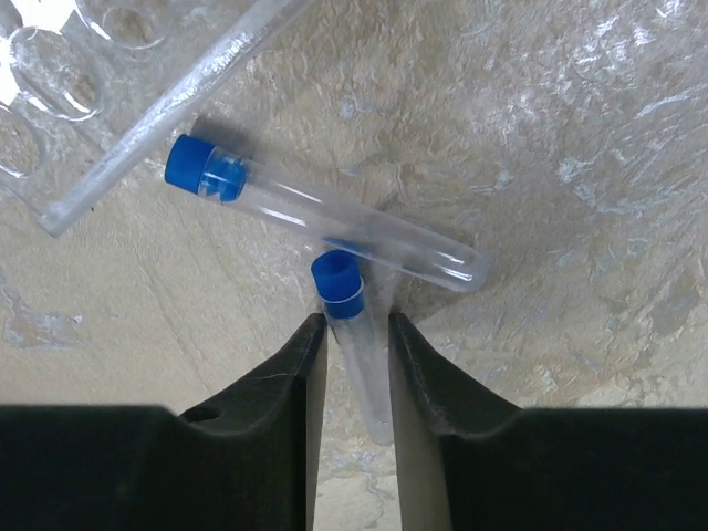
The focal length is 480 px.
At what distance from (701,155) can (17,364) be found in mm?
232

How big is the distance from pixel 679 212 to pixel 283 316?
0.114 metres

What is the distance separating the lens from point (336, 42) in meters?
0.102

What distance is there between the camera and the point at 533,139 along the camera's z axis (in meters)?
0.111

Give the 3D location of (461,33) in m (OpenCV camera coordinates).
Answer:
(0.022, -0.048, 0.099)

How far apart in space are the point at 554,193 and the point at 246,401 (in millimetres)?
88

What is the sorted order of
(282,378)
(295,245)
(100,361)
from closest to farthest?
(282,378) → (295,245) → (100,361)

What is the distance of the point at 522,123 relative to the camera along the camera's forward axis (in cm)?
10.9

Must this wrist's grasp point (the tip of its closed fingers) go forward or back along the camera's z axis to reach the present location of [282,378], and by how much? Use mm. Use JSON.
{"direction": "back", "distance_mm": 57}

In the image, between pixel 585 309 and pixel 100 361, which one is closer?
pixel 585 309

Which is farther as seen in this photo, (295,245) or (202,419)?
(295,245)

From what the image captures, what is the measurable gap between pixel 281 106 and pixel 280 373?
61mm

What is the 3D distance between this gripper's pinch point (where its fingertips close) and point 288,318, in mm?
22

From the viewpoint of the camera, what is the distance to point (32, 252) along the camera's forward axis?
5.80 inches

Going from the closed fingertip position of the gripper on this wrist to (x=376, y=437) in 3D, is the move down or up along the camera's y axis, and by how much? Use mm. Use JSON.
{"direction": "down", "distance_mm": 51}

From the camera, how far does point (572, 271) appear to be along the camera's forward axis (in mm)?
132

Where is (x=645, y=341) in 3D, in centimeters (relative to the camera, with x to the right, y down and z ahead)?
(9.0, 2.4, 14.6)

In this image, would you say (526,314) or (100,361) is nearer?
(526,314)

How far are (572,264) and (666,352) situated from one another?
5.0 cm

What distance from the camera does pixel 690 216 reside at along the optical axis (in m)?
0.119

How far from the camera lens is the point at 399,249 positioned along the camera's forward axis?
13.4 cm

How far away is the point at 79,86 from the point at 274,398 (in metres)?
0.088

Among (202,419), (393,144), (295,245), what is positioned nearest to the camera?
(202,419)

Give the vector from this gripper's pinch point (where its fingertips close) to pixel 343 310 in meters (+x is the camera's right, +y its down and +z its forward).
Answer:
(-0.004, -0.005, -0.014)

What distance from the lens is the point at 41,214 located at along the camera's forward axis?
13.8 cm

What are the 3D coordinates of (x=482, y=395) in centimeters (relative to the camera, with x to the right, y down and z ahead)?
(2.3, 2.3, 8.4)

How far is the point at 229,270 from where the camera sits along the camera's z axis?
144 mm
